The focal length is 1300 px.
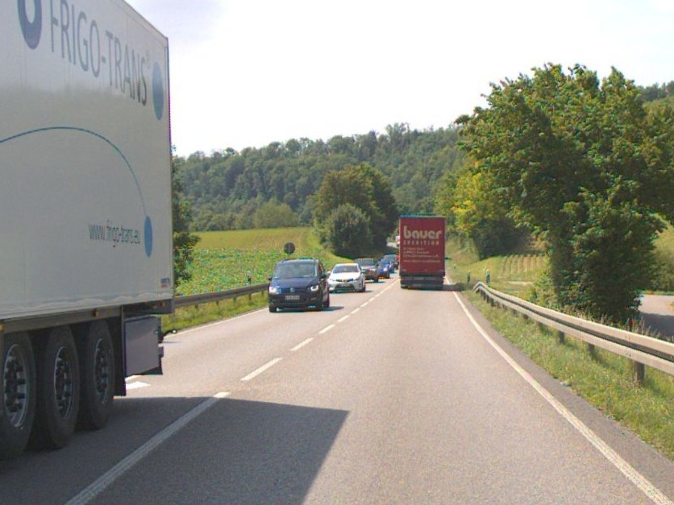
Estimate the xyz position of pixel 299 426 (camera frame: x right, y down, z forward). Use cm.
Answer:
(-35, 156, 1231)

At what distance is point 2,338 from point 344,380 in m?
8.48

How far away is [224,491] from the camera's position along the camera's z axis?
8.86 meters

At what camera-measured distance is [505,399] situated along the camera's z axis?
14.9 metres

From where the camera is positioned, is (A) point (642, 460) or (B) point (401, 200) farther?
(B) point (401, 200)

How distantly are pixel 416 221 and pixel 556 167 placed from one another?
26884 millimetres

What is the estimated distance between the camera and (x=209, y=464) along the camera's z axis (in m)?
9.97

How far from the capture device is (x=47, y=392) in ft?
34.7

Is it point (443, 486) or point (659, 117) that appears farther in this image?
point (659, 117)

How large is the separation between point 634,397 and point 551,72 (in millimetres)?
37120

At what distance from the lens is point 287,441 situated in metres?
11.1

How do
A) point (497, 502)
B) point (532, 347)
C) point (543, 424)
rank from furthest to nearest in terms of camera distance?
1. point (532, 347)
2. point (543, 424)
3. point (497, 502)

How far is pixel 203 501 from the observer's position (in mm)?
8412

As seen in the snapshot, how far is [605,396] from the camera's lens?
48.6 ft

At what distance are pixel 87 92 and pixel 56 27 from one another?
1059 millimetres

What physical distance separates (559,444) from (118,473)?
12.5 ft

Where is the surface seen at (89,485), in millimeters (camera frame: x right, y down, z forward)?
(-1703, 1530, 9056)

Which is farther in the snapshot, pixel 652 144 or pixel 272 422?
pixel 652 144

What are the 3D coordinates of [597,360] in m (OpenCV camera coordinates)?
(3.74, 1.49, 18.57)

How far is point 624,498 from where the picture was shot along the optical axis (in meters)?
8.56

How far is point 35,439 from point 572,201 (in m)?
34.0

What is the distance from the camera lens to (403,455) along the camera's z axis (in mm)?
10495

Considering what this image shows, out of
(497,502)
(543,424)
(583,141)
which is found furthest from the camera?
(583,141)
